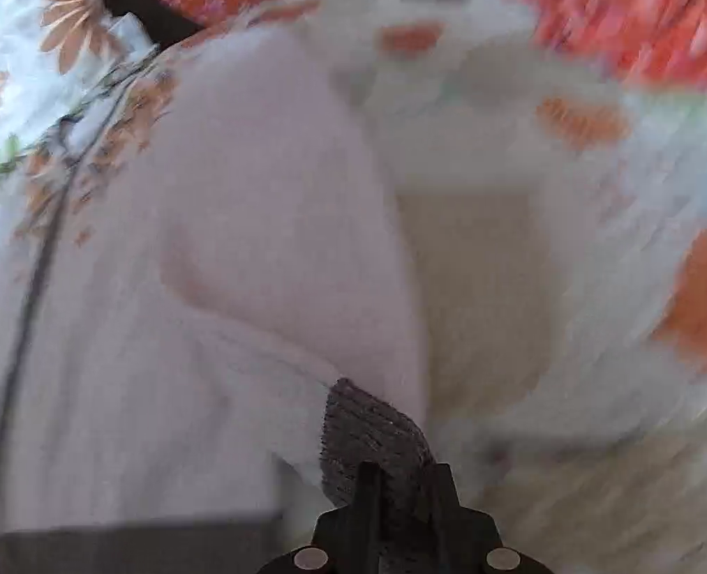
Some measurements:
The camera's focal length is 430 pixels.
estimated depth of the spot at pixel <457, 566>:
0.07 m
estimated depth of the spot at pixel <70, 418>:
0.19 m
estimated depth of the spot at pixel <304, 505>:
0.13 m
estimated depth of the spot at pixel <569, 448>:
0.12 m
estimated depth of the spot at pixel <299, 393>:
0.15 m
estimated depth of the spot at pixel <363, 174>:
0.22 m
